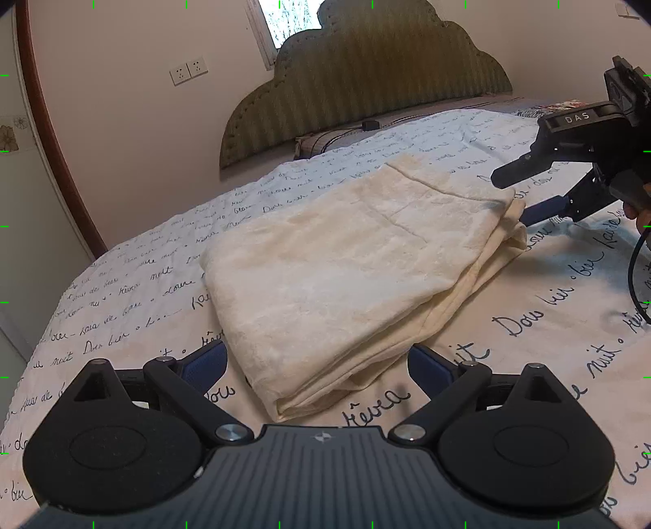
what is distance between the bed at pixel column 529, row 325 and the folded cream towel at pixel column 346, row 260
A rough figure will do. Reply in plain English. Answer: roughly 15 centimetres
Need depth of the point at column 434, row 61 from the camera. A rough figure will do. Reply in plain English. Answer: The depth is 144 centimetres.
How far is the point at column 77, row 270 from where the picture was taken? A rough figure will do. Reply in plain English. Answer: The point at column 77, row 270 sits about 107 centimetres away.
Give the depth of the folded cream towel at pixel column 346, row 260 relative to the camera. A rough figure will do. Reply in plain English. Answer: 23 centimetres or so.
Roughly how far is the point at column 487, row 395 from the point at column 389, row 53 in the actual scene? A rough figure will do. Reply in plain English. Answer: Just about 182 centimetres.
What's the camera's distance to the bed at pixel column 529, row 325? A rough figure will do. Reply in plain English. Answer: 17 centimetres from the camera.
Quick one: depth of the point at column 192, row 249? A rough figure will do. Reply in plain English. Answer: 45 centimetres, roughly.
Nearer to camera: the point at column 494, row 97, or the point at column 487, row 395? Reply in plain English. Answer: The point at column 487, row 395, I think.
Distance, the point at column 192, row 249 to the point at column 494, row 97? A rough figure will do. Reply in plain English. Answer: approx 213 centimetres
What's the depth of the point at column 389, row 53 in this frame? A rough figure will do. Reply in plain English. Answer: 134 centimetres.
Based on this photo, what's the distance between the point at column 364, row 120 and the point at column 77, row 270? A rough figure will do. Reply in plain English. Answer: That's roughly 162 centimetres.
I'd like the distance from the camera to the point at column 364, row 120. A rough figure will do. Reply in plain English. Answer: Roughly 146 centimetres from the viewpoint.
